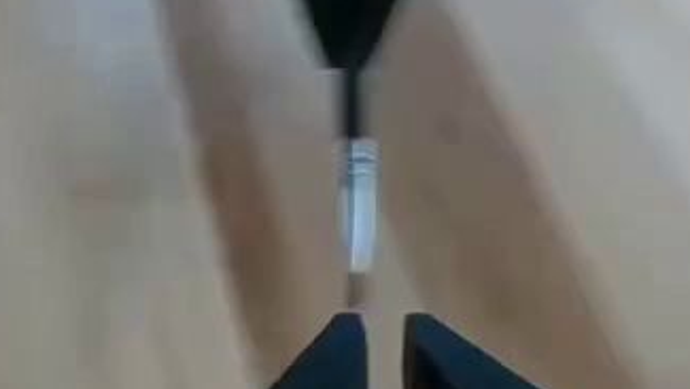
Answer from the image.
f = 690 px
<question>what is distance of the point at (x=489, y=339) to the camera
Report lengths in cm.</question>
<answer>16.1 cm</answer>
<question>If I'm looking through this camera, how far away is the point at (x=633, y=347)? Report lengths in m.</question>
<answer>0.164 m</answer>
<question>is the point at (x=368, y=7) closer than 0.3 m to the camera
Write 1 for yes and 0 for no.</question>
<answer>1</answer>
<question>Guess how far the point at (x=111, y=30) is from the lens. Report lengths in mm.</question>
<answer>195 mm</answer>
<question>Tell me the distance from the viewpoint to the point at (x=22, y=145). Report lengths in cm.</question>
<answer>17.3 cm</answer>
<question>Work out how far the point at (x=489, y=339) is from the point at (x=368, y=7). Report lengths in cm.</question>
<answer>8.1 cm</answer>
